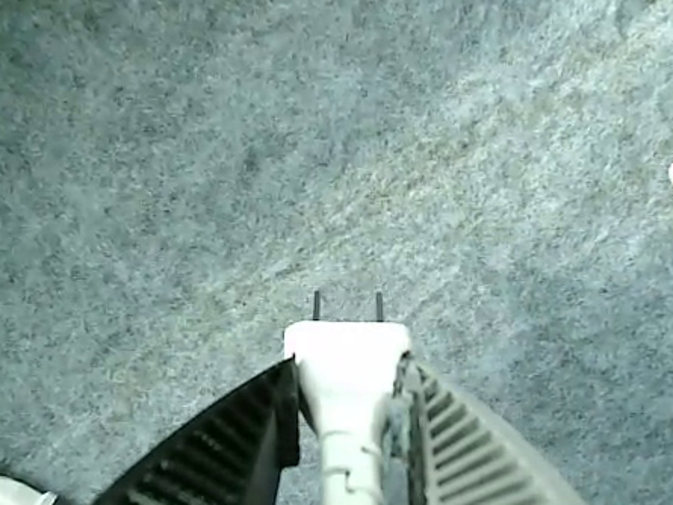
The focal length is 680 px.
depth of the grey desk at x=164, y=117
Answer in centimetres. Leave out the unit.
20.2
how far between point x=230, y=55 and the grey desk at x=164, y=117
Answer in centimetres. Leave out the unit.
2.7
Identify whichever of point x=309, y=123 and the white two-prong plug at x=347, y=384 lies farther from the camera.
point x=309, y=123
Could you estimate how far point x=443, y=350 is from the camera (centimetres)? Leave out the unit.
20.7
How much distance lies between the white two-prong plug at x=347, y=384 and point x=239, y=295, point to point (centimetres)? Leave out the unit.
9.3
